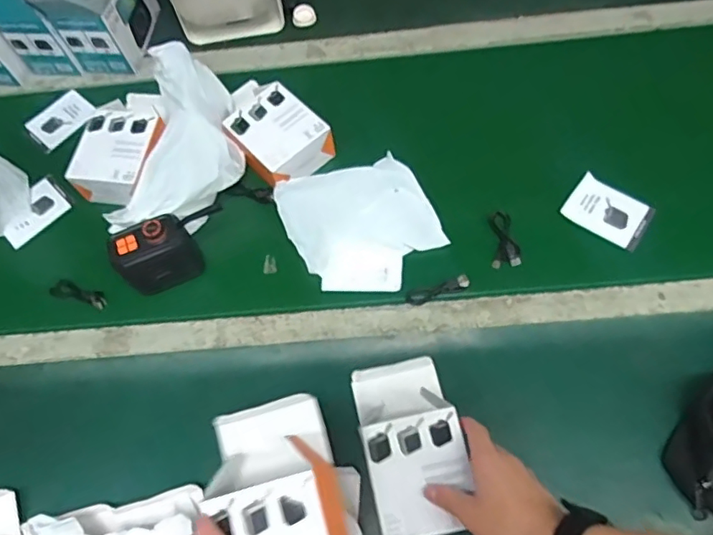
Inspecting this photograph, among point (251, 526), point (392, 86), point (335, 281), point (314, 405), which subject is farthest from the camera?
point (392, 86)

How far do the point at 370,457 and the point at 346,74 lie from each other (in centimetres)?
58.0

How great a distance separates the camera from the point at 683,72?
3.306 ft

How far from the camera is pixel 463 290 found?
0.69 m

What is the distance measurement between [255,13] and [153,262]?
0.45m

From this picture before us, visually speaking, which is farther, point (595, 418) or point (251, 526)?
point (595, 418)

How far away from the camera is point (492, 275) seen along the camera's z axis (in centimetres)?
70.4

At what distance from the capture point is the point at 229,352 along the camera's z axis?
0.68m

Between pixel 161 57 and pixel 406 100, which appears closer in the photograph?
pixel 161 57

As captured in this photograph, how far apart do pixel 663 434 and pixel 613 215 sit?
275mm

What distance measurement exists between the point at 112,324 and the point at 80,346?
1.81 inches

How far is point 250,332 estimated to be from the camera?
69.1cm

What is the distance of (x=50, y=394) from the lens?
68.1cm

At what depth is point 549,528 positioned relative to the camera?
0.45 meters

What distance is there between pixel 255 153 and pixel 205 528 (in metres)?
0.46

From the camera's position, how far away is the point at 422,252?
72.3cm

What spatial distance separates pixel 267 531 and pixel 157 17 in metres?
0.82

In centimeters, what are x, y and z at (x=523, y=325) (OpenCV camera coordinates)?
(19.7, 6.8, 66.2)

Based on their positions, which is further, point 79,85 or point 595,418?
point 79,85

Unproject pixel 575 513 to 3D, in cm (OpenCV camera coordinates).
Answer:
(17.3, 19.4, 44.4)

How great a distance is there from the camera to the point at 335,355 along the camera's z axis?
67.3 cm

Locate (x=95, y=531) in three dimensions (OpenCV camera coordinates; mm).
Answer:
(-272, 274, 586)

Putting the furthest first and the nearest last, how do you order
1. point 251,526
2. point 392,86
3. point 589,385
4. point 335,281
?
1. point 392,86
2. point 335,281
3. point 589,385
4. point 251,526
